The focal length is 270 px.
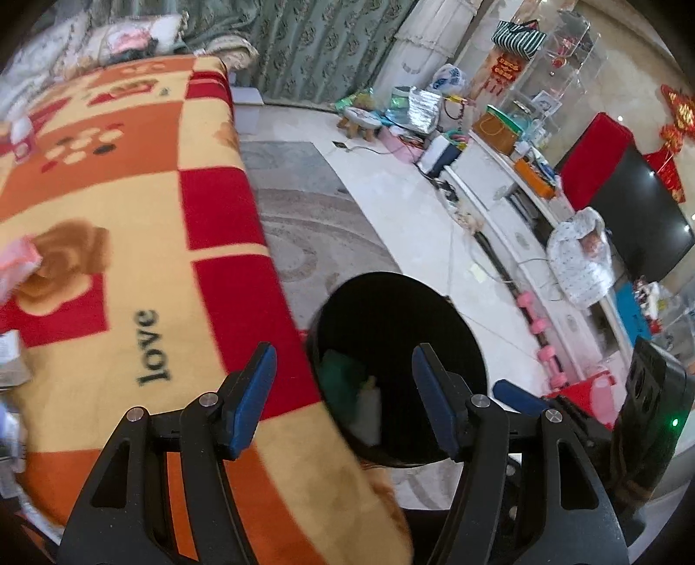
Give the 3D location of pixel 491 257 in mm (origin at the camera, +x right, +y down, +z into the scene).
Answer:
(832, -152, 1342)

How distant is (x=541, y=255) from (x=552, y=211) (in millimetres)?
241

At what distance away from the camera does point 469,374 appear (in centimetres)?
26.6

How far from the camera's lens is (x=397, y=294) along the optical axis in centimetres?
30.0

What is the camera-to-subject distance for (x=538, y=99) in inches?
41.19

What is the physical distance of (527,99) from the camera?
1.09 m

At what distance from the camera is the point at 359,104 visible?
5.331 ft

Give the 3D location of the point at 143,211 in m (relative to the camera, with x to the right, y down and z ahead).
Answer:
(-0.191, -0.069, 0.195)

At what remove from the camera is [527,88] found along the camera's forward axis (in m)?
1.11

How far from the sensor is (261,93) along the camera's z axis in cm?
153.0

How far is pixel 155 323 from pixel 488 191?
1.61 meters

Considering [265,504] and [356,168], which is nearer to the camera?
[265,504]

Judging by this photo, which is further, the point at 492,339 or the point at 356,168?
the point at 356,168

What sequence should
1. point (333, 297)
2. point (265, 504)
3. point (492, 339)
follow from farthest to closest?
point (492, 339)
point (333, 297)
point (265, 504)

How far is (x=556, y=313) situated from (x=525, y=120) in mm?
1167

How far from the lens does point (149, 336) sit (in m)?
0.15

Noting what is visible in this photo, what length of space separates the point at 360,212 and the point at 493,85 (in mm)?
1511

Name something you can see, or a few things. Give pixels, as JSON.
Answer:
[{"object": "pink wrapper", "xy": [20, 257]}]
